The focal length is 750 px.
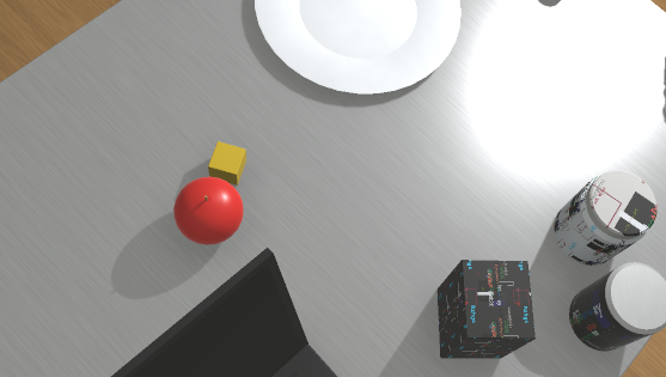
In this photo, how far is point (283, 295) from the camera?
700 millimetres

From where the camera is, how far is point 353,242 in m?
0.859

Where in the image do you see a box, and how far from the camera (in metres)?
[484,310], 0.718 metres

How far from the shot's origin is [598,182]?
2.588 ft

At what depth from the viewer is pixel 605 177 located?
79.2cm

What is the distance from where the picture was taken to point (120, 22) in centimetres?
93.9

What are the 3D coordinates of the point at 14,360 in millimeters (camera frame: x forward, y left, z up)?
(788, 317, -172)

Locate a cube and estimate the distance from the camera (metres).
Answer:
[227,163], 0.847 metres

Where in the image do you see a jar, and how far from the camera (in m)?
(605, 217), 0.775 m

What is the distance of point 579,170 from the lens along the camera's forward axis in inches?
36.01

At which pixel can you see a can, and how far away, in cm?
(622,306), 74.0 cm

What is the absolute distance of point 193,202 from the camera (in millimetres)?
793

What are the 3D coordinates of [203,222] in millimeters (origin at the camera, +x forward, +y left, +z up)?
(790, 132, -34)

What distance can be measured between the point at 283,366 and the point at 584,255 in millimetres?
355

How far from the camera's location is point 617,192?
0.786 metres
